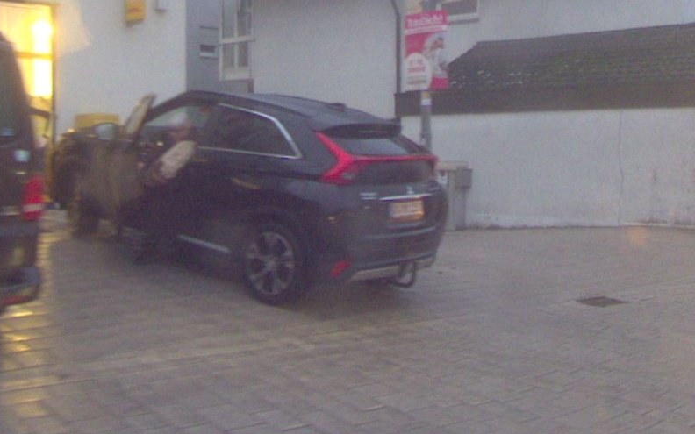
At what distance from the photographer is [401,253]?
7359mm

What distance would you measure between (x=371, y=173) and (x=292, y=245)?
91 cm

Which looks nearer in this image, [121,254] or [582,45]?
[121,254]

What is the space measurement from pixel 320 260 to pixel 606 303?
10.3 ft

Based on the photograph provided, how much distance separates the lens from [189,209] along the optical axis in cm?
784

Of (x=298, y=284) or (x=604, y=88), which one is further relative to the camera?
(x=604, y=88)

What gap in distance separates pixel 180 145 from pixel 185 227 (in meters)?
0.72

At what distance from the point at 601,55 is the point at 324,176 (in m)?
12.5

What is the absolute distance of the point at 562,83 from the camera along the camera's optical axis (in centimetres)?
1705

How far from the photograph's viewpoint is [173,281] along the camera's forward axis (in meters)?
7.47

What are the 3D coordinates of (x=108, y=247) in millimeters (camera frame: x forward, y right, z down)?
(8416, -2361, 296)

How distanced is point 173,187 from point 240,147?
76 centimetres

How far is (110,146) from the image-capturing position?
8252mm

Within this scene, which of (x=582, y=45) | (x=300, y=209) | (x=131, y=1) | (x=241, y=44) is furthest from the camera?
(x=241, y=44)

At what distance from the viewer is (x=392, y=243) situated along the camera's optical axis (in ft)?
23.9

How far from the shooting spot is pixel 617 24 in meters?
19.7

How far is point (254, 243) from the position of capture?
7381mm

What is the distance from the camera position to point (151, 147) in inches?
331

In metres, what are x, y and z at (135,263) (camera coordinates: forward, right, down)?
(7.91, -1.96, 0.42)

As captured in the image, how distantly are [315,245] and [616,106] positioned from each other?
439 inches

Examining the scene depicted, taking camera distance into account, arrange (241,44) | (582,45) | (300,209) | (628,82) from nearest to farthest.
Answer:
1. (300,209)
2. (628,82)
3. (582,45)
4. (241,44)

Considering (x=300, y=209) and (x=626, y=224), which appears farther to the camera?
(x=626, y=224)

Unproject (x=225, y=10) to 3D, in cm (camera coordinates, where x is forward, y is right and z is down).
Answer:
(2783, -398, -647)
